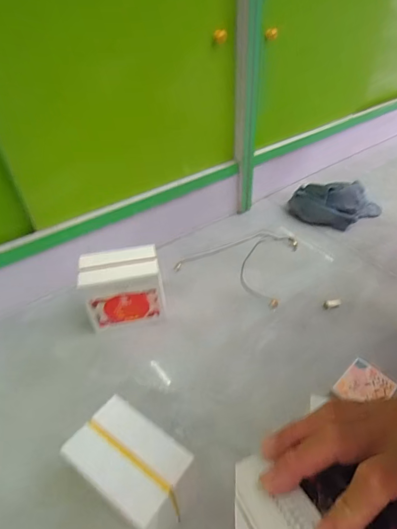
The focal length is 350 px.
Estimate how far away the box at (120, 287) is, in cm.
55.7
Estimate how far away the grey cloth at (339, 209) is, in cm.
81.4
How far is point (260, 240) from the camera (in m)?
0.71
